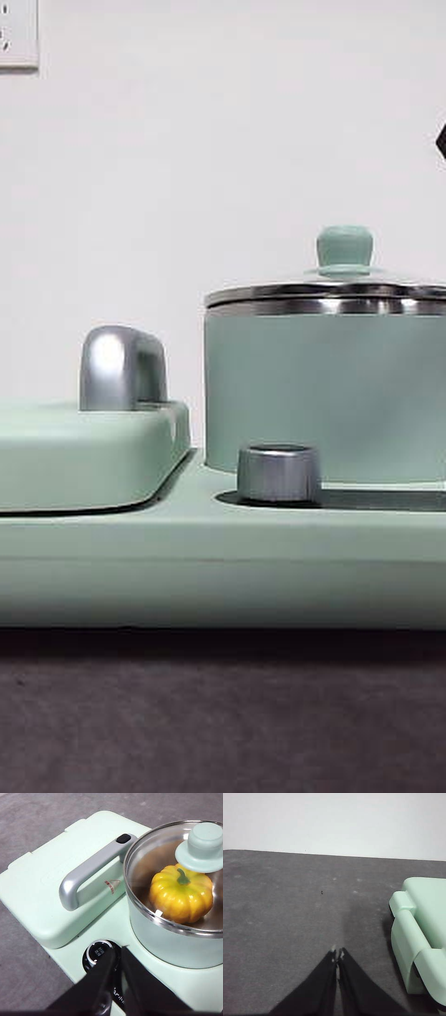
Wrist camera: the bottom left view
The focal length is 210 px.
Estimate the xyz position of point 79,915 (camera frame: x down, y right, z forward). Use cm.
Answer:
(1.4, -4.3, 27.8)

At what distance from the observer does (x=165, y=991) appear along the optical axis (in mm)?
76

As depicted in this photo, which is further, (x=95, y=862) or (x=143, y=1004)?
(x=95, y=862)

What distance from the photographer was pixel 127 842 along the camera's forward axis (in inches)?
11.35

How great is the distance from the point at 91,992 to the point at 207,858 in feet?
0.556

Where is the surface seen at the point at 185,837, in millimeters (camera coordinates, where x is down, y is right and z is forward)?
(-87, 95, 268)

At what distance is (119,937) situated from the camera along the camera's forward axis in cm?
28.3

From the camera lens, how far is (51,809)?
2.040ft

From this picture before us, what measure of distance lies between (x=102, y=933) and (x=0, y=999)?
179 mm

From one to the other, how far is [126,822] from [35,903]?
0.216 metres

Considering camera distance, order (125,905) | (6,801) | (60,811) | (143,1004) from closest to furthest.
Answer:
(143,1004) < (125,905) < (60,811) < (6,801)

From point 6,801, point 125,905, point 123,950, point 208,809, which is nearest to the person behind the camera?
point 123,950

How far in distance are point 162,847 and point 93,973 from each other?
223mm

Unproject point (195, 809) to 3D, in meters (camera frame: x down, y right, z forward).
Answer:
(-0.243, 0.214, 0.532)

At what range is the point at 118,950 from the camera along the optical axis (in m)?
0.270

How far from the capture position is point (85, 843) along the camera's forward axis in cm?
36.2

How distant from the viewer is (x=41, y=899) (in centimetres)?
29.7

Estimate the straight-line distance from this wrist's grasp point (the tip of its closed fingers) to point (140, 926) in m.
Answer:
0.116

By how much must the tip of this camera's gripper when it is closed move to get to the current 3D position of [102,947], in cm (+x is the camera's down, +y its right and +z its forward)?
(2.3, -1.5, 13.1)

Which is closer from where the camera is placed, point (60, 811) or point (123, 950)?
point (123, 950)

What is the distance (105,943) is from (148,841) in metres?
0.137

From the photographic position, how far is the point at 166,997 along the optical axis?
72mm

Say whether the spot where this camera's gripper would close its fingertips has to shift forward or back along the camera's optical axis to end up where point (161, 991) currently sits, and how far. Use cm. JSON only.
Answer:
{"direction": "back", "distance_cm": 4.8}

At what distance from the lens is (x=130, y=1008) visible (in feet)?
0.295

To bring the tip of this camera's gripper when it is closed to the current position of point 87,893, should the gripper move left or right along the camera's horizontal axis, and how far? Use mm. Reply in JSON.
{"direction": "left", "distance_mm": 36}

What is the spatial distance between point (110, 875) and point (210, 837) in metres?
0.154
